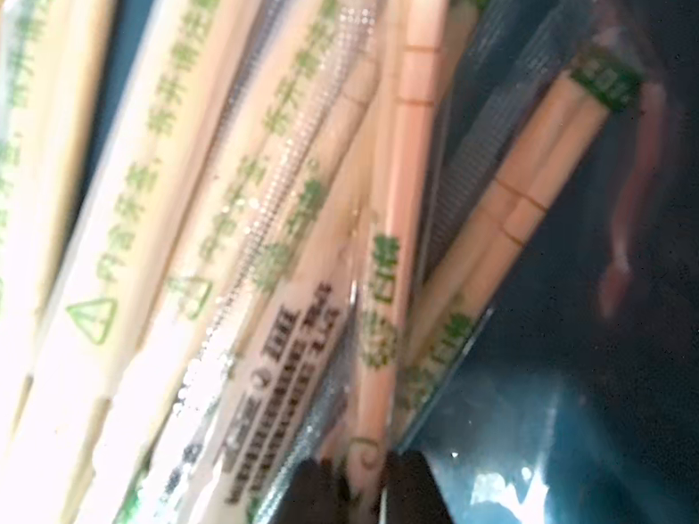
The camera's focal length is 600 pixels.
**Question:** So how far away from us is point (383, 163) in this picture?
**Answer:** 8.7 centimeters

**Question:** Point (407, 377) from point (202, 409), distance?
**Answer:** 3.5 centimeters

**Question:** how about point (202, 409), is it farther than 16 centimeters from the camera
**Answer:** No

